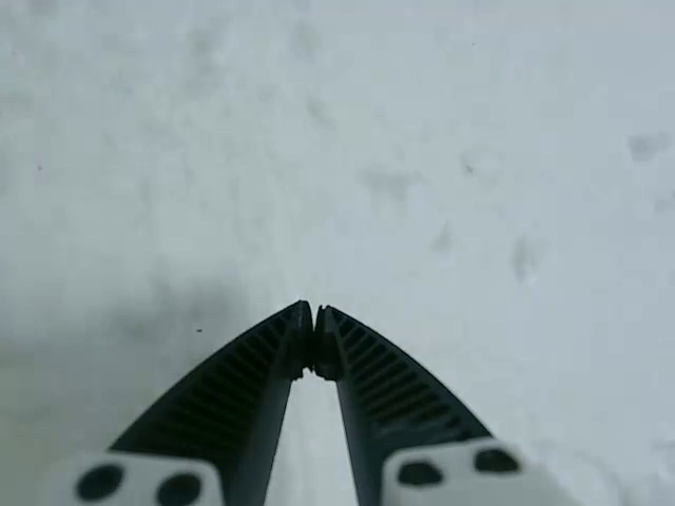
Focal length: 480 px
How far apart, point to point, are point (54, 55) and point (264, 403) (meters)?
0.105 metres
How far from the camera would you say point (624, 37) is (meters)?
0.197 metres
Work out how far point (387, 356) is from the camera's viewpoint. Report lengths in meters.
0.104 metres
Point (445, 144) from point (436, 62), distance (meters)?
0.029 metres
Between point (54, 55) and point (191, 403), which is at greater depth?
point (54, 55)
What's the camera depth reading for point (436, 62) (meters)?
0.165 metres
Please tell me the depth of point (264, 403) as seen from the camera. Report lengths in meters.
0.094 metres
I'd like the distance from the camera to point (445, 144). Report lengths in meters.
0.161 metres
